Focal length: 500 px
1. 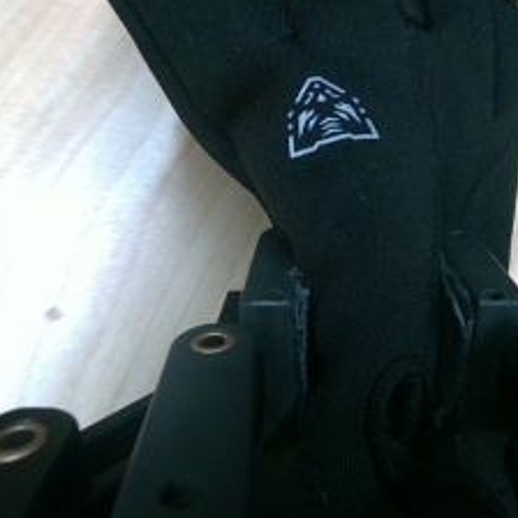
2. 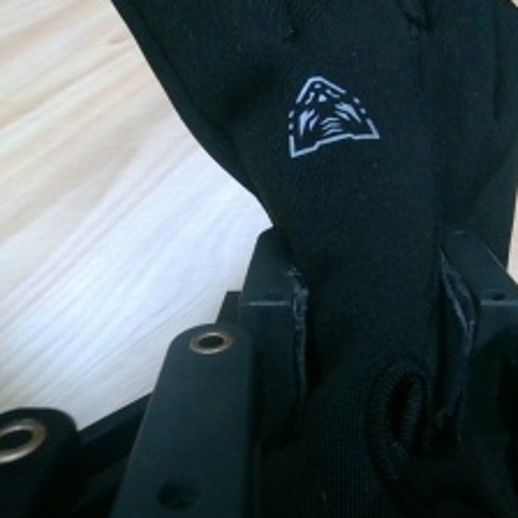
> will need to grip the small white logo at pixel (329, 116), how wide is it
Roughly 1.5 centimeters
